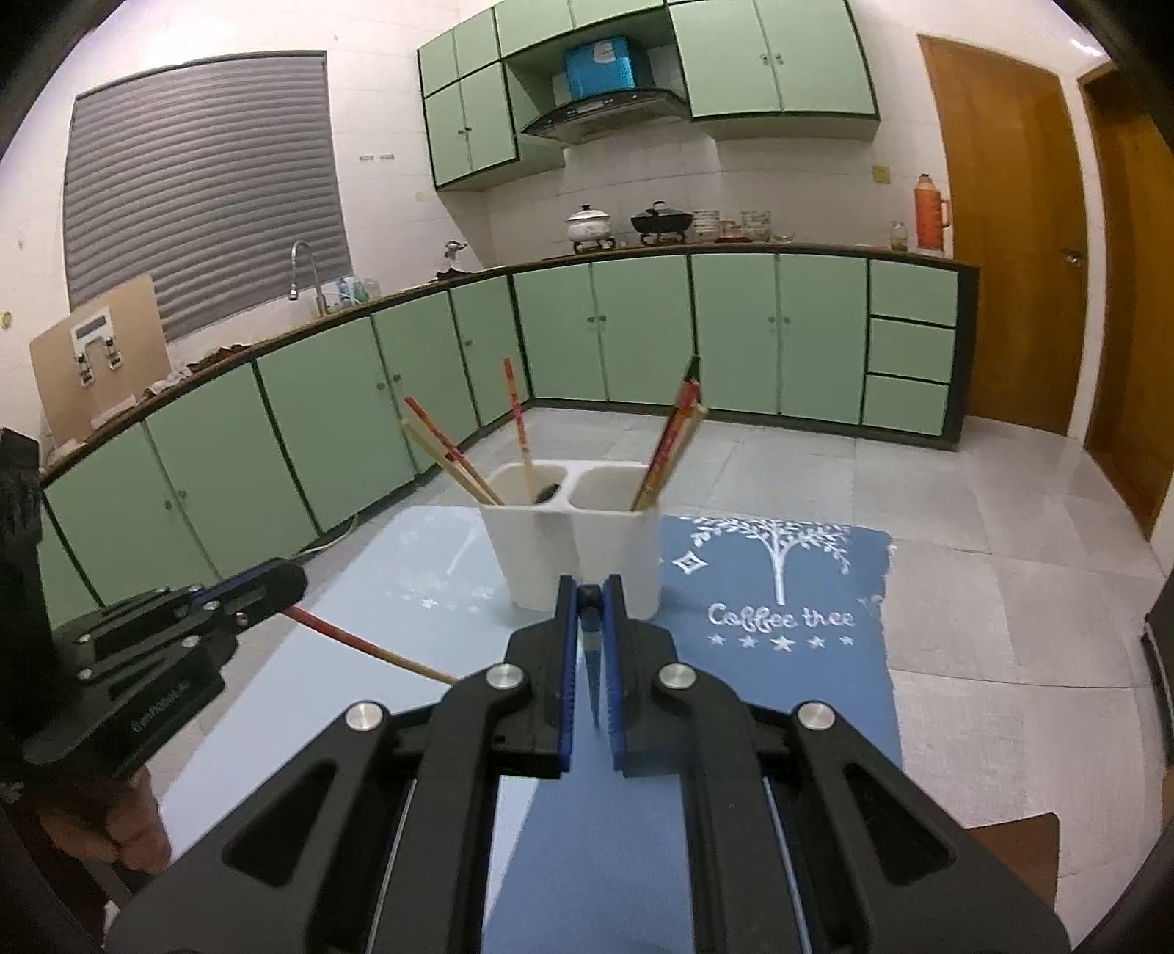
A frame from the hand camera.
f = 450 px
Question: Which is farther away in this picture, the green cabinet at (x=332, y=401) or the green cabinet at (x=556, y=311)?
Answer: The green cabinet at (x=556, y=311), it's more distant.

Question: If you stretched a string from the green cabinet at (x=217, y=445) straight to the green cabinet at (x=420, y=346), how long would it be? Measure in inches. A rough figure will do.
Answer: About 36 inches.

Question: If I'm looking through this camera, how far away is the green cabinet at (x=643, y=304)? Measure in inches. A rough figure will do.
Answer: I'd say 73 inches.

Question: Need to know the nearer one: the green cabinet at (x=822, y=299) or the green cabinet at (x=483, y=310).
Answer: The green cabinet at (x=822, y=299) is nearer the lens.

